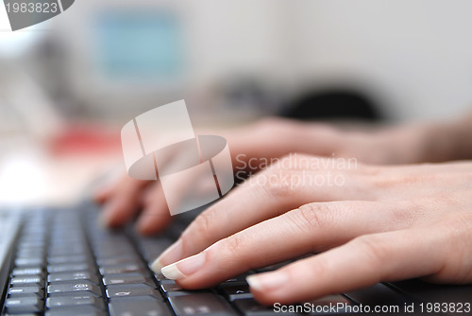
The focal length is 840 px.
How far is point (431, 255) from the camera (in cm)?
87.7
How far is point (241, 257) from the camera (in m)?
0.91
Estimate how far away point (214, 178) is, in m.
1.34
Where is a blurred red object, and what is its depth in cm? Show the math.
Pixel: (86, 141)
Endpoints: (49, 143), (120, 139)
Size in the image = √((120 − 49)² + (143 − 139)²) = 71 px
True size ≈ 18.6 cm
Depth = focal length × true size / size in the image = 840 × 18.6 / 71 = 220.1 cm
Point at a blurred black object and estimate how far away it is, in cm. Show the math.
Pixel: (333, 106)
Endpoints: (284, 107), (379, 107)
Size in the image = 379 − 284 = 95 px
True size ≈ 38.8 cm
Depth = focal length × true size / size in the image = 840 × 38.8 / 95 = 343.1 cm
